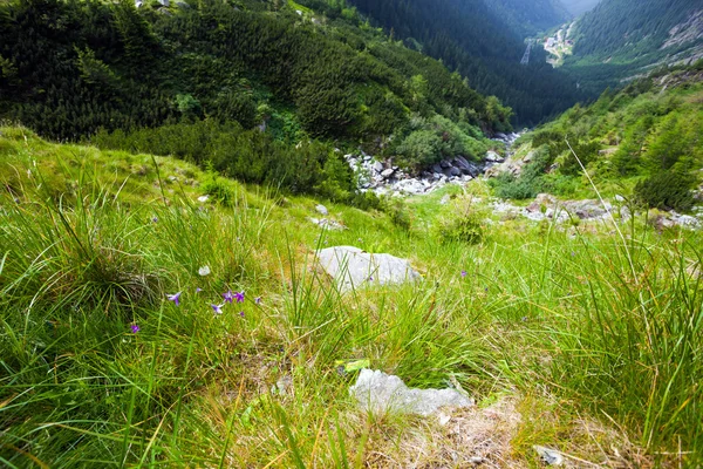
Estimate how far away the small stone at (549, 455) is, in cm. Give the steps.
Edge pixels: (533, 448), (564, 458)
Actual size: about 8.5 cm
Size in the image = sqrt((564 - 533)^2 + (458 - 448)^2) = 33 px
Focal length: about 290 px
Distance from the camera = focal length * actual size / size in the image = 290 * 8.5 / 33 = 74.7 cm
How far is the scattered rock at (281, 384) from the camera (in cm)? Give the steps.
Edge pixels: (271, 387), (292, 387)
Actual size: about 8.1 cm
Size in the image = 292 - 271 = 21 px
Distance from the camera = focal length * actual size / size in the image = 290 * 8.1 / 21 = 111.9 cm
